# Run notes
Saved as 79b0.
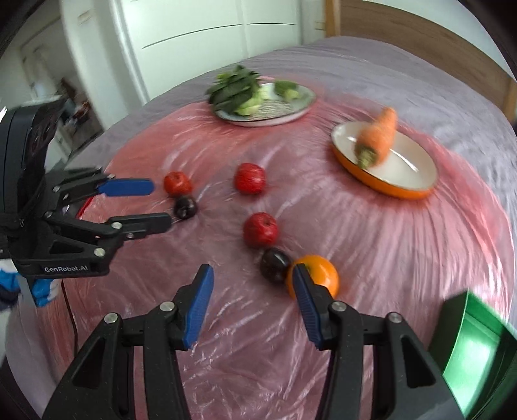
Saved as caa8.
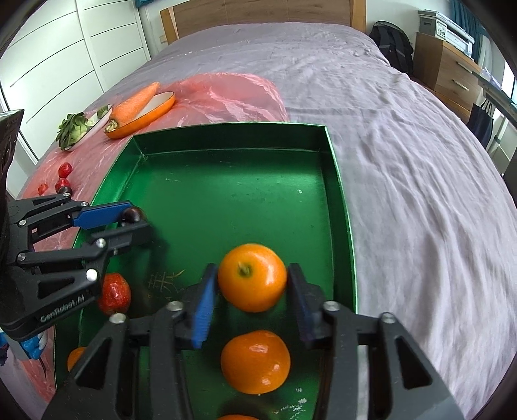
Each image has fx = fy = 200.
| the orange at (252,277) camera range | 3.8 in |
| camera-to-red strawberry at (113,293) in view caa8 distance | 4.2 in |
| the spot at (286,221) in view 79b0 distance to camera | 7.4 in |
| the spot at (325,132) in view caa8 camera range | 6.5 in |
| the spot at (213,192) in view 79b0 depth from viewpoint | 8.7 in |
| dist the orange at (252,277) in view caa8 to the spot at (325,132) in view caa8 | 5.7 in |
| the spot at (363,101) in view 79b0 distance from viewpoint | 12.0 in |
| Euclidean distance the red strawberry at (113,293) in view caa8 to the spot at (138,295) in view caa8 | 0.9 in |
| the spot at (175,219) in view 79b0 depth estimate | 8.2 in |
